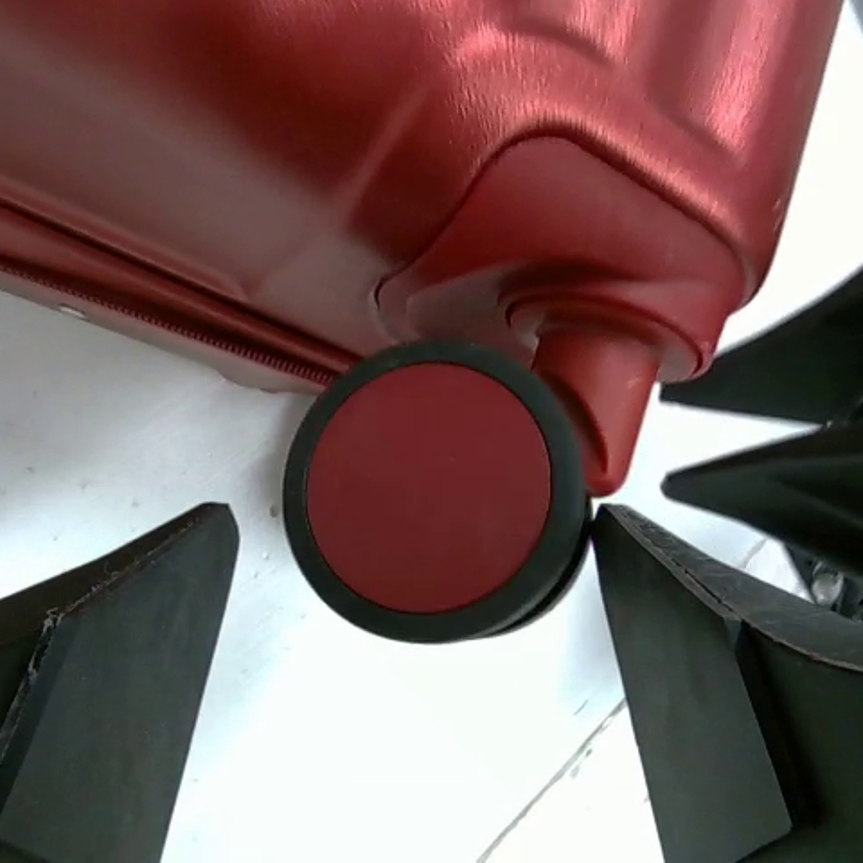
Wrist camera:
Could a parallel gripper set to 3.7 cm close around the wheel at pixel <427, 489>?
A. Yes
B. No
B
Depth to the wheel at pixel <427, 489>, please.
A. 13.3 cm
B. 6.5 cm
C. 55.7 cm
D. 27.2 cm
A
